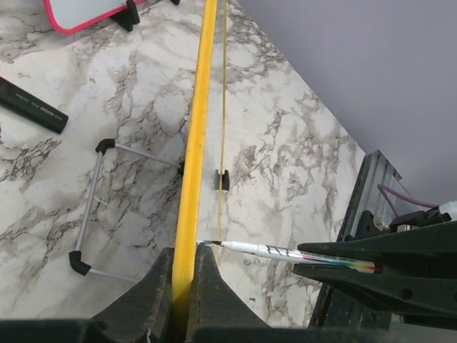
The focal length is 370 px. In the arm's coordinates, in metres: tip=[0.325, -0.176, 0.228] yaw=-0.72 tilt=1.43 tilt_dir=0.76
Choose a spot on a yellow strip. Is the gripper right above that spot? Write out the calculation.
Yellow strip: at (185, 242)
Spot straight below the gripper: (54, 342)
Offset right in the image ≈ -0.015 m, after correcting for the viewing angle (in raw pixels, the point is right of the landing spot)
Offset up in the image ≈ -0.008 m, after correcting for the viewing angle (in raw pixels, the point is above the landing spot)
Image right, in the arm's axes = (cos(yaw), sin(yaw)) = (cos(-0.72), sin(-0.72)) = (0.752, -0.659)
Image up, in the arm's axes = (-sin(yaw), cos(yaw)) = (0.659, 0.752)
Move = offset right * image right + offset up * image up = -0.015 * (0.752, -0.659) + (-0.008) * (0.659, 0.752) = (-0.017, 0.004) m
New position = tip + move = (0.325, -0.176) + (-0.017, 0.004) = (0.308, -0.172) m
Distance to move = sqrt((-0.017)^2 + 0.004^2) = 0.017 m
Lined up (within 0.02 m)? 0.017 < 0.02, so yes
